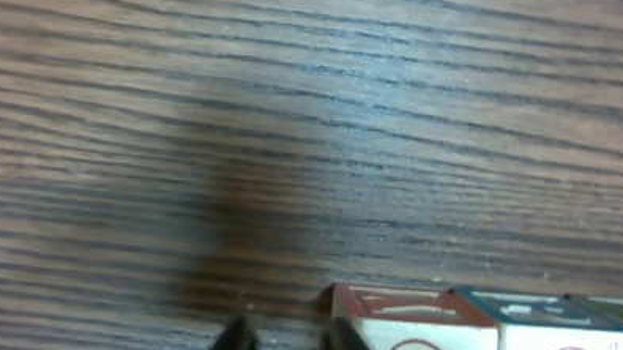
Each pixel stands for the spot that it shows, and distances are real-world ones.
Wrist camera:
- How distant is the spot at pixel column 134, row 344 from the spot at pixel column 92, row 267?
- ~22 millimeters
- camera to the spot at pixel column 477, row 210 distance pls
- ~132 millimeters
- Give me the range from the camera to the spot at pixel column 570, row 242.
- ~135 millimeters
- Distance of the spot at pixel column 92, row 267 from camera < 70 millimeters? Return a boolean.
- false
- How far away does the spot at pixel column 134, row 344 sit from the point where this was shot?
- ~126 millimeters
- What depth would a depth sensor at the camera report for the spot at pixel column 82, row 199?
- ~124 millimeters
